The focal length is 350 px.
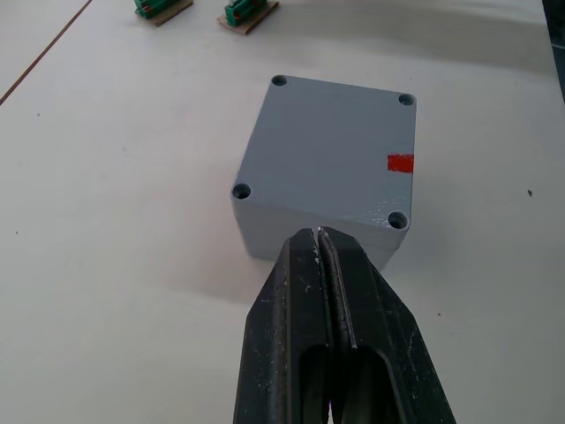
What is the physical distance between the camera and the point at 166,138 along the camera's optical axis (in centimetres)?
23.0

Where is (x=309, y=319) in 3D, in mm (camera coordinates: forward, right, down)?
(61, 5, 19)

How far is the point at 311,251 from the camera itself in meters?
0.077

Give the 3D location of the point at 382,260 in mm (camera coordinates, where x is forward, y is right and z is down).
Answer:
(147, 42, 21)

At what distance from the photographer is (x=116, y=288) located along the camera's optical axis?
179 millimetres

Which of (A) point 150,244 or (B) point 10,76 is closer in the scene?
(A) point 150,244

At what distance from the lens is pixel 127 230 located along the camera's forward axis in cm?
19.6

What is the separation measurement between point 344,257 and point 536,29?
327 mm

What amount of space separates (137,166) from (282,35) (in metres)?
0.158

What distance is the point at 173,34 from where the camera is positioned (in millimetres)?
285

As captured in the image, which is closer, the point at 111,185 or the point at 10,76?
the point at 111,185

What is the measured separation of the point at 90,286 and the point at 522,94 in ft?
1.002

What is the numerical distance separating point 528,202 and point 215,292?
18.5cm

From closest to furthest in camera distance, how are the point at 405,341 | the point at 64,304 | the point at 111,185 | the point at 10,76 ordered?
the point at 405,341, the point at 64,304, the point at 111,185, the point at 10,76

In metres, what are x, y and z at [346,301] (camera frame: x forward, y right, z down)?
(0.063, 0.011, 0.017)

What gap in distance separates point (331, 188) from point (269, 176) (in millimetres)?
25

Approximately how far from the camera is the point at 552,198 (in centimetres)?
20.1

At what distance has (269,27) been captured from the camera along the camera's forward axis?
284 mm

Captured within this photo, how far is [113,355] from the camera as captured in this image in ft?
0.536

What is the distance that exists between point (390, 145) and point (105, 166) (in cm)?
17.5

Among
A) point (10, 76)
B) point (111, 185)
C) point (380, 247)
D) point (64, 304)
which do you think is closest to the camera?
point (380, 247)

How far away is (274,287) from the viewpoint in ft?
0.232

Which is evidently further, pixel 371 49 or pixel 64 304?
pixel 371 49
